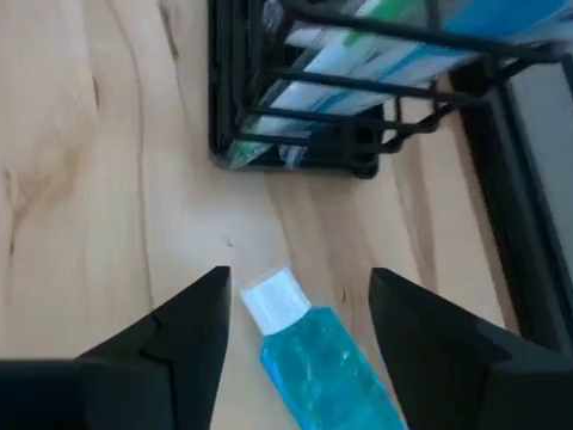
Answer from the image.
Which is further off, the blue tube at pixel (320, 358) or point (332, 173)?
Point (332, 173)

Which is further off, point (460, 381) or point (160, 72)?
Point (160, 72)

Which is further off, point (389, 206) or point (48, 91)?
Point (389, 206)

Which is further off, point (312, 115) or point (448, 135)?
Point (448, 135)

In the actual world, the blue tube at pixel (320, 358) is how far from point (312, 115)?
About 3.6 inches

